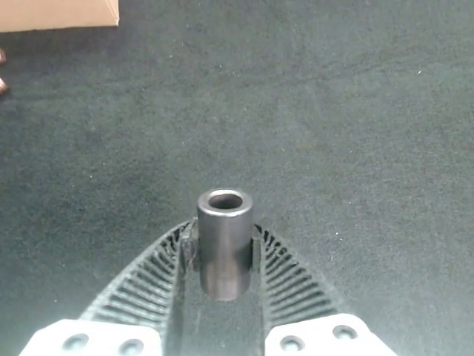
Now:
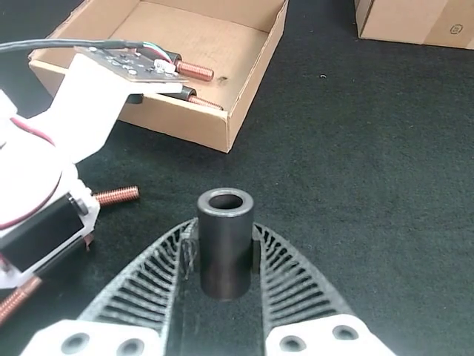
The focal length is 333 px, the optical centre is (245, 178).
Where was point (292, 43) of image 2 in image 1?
out of view
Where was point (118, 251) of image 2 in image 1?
[9, 164]
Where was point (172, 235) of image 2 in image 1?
on the gripper
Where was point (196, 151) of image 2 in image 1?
[71, 34]
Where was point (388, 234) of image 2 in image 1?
[295, 90]
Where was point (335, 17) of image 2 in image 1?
out of view
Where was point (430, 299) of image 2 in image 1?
[337, 146]
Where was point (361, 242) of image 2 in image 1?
[267, 103]
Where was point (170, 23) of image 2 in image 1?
out of view
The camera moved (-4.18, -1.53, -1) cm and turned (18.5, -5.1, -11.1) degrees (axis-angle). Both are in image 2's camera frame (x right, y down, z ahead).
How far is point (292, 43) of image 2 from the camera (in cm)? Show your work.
In image 1: out of view, so can't triangulate
Depth by eye ≈ 32.5 cm
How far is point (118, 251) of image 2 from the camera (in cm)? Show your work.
In image 1: (9, 164)
Lens distortion: small
Corrected for the turn = (9, 164) rotated by (-18.5, 5.1, 11.1) degrees = (44, 229)
Parallax in x = 44 - 118 = -74 px
Pixels from centre = 44 - 245 = -201 px
Depth = (focal length · move right - pixels from centre · move ahead) / parallax = (333 · (-4.18) - (-201) · (-1)) / (-74) = (-1391.94 - 201) / (-74) = -1592.94 / (-74) = 21.5 cm
